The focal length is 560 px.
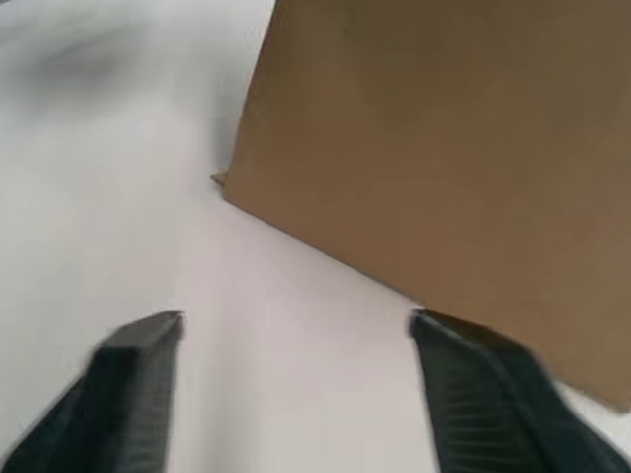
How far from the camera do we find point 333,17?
20.8 centimetres

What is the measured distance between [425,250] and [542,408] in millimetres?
175

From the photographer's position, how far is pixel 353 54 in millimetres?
212

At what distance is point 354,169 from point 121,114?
5.72 inches

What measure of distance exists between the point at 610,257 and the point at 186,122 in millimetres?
214

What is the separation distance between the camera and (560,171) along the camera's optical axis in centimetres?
20.6

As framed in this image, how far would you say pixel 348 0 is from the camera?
20.4cm

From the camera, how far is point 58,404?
0.07 meters

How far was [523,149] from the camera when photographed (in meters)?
0.21

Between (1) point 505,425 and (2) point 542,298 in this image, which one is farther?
(2) point 542,298

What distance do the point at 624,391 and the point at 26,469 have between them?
24.0cm

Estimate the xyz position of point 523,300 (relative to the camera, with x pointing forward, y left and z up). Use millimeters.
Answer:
(234, -83, -26)

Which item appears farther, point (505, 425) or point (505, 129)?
point (505, 129)

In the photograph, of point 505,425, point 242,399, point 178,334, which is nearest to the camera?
point 505,425

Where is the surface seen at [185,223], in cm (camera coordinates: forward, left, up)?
(25.8, 6.1, 0.6)

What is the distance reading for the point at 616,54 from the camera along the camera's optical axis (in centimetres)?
18.3

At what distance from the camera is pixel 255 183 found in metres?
0.26

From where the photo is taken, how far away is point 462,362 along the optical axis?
0.265 feet

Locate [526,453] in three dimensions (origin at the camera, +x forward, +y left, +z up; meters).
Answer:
(0.063, -0.023, -0.024)

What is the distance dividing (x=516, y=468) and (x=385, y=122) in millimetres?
171

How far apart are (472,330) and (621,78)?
13.5 centimetres

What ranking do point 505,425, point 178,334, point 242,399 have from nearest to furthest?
point 505,425 → point 178,334 → point 242,399
